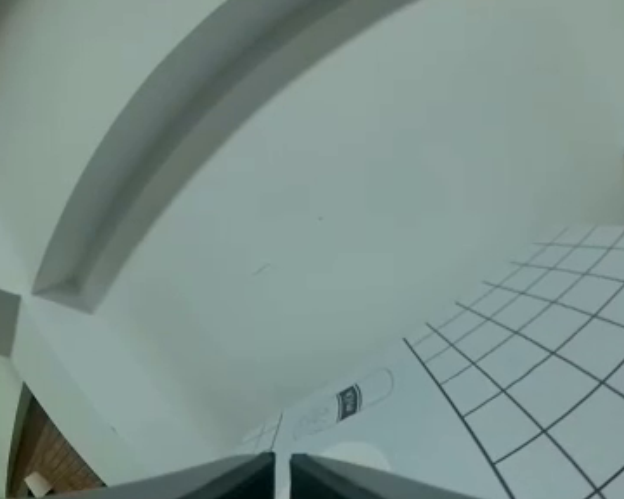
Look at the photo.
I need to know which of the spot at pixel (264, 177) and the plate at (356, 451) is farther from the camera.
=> The spot at pixel (264, 177)
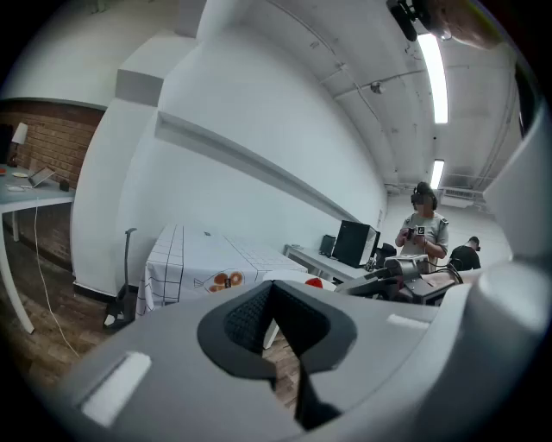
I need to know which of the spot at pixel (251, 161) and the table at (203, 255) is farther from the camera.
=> The spot at pixel (251, 161)
